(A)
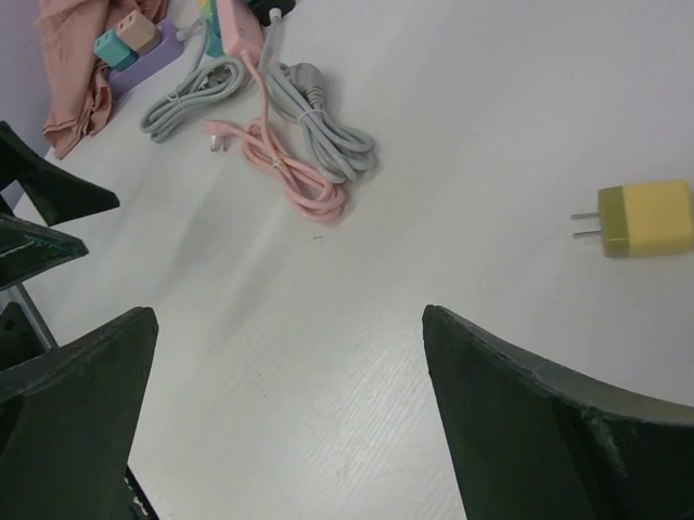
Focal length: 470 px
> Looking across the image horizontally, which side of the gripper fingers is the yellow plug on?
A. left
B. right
B.
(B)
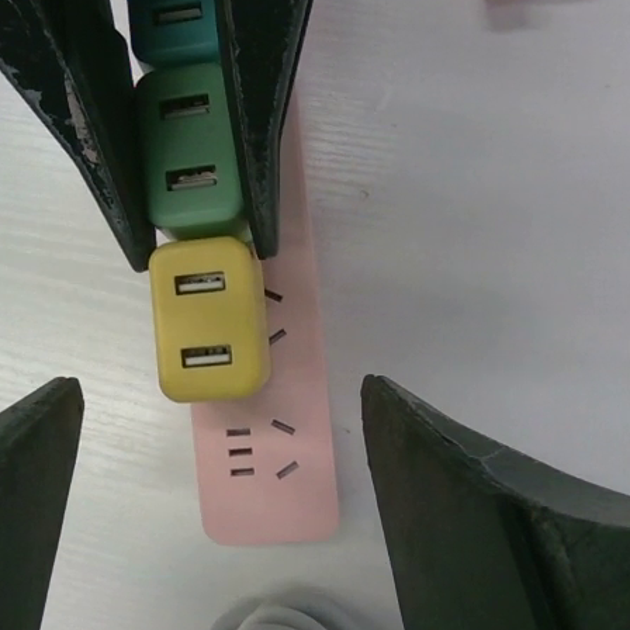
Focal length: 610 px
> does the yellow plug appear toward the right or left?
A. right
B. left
B.
